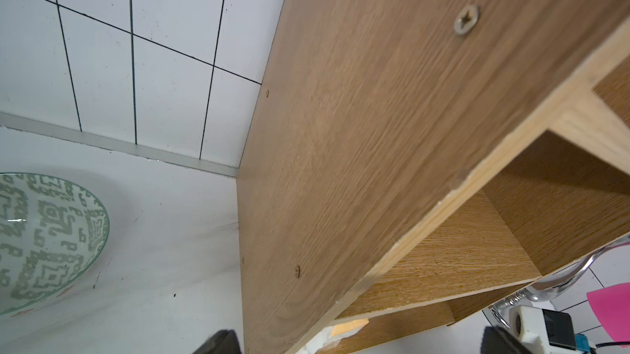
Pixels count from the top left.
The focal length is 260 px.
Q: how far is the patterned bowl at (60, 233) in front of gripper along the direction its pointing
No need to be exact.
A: 13 cm
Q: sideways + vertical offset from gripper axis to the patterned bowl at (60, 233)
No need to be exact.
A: Left: 27 cm, down: 5 cm
